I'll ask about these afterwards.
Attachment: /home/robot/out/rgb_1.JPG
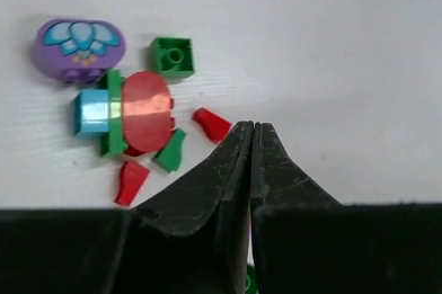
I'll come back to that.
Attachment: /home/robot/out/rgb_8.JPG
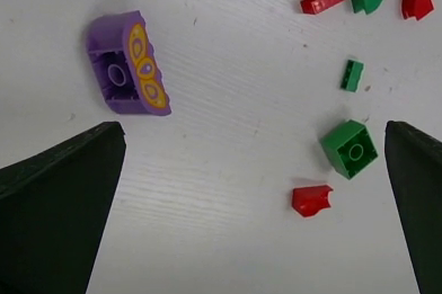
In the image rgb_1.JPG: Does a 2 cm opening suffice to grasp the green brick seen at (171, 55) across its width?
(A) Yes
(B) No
(B)
